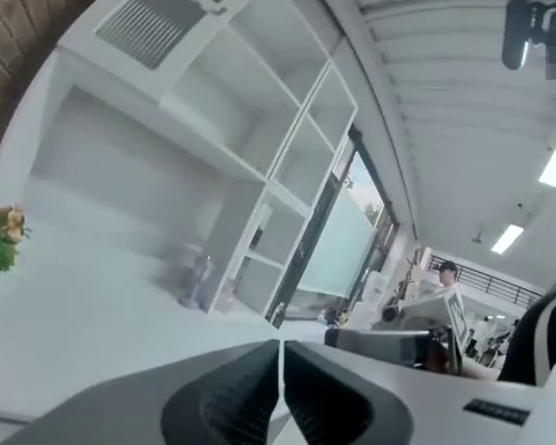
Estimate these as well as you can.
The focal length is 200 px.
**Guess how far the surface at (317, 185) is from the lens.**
90 cm

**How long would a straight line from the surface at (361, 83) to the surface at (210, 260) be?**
185 cm

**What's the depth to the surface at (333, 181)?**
197 cm

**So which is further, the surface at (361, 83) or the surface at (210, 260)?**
the surface at (361, 83)

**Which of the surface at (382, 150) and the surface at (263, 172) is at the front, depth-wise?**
the surface at (263, 172)

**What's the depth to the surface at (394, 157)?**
227 cm

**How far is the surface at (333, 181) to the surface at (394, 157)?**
101 cm

